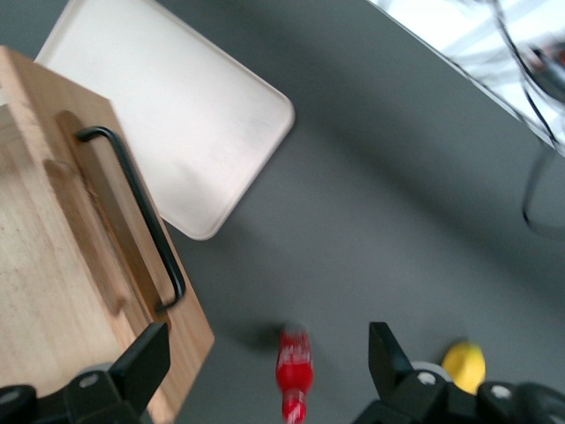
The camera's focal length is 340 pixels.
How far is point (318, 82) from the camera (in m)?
0.528
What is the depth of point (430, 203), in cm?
54.3
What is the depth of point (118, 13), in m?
0.526
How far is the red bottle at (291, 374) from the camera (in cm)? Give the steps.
True span ~ 4.8 cm
Endpoints: (276, 374), (312, 374)
Span in the image = 312 - 276 = 36 px
Depth = focal length * true span / span in the image = 340 * 4.8 / 36 = 45.3 cm
